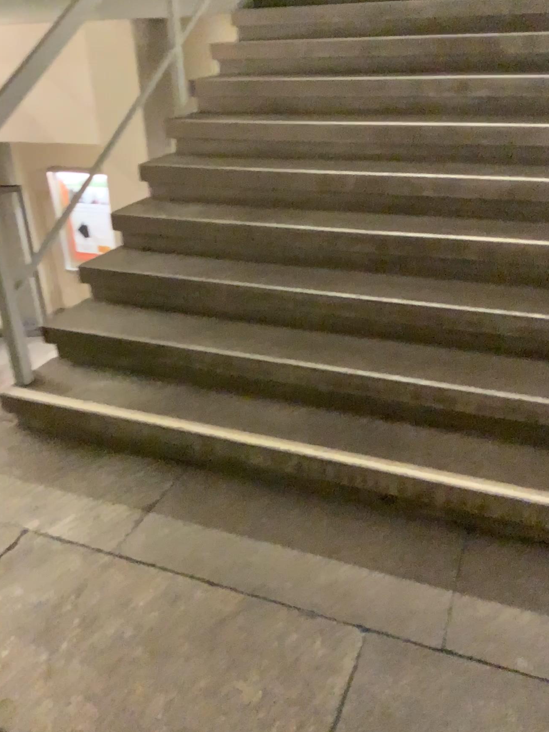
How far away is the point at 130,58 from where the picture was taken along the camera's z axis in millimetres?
4364

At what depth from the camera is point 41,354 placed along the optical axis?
9.10 feet

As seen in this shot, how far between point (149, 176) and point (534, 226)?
177cm

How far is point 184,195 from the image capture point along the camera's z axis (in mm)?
3151

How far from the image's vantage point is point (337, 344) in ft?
8.09

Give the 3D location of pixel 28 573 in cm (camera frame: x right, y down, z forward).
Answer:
(-70, 60, 193)

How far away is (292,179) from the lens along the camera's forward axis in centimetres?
299

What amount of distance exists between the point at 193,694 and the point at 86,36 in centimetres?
413

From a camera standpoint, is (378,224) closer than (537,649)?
No

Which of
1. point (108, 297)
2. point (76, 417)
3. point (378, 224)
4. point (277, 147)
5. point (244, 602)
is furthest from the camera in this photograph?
point (277, 147)

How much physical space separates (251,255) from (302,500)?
114 centimetres

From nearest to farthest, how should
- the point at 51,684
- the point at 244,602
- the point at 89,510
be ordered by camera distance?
1. the point at 51,684
2. the point at 244,602
3. the point at 89,510

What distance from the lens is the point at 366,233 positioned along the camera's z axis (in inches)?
106

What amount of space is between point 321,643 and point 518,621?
0.51m

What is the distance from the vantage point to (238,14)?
378 centimetres

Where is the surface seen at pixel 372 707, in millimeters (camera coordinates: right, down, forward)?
(219, 766, 1523)

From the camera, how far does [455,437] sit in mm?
2181

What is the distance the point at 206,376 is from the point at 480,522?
1.12 m

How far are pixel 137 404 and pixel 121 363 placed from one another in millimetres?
303

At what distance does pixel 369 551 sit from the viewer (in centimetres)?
195

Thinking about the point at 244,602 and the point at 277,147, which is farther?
the point at 277,147

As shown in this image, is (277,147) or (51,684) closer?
(51,684)

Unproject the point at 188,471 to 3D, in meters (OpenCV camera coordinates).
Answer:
(-0.30, 0.37, 2.33)
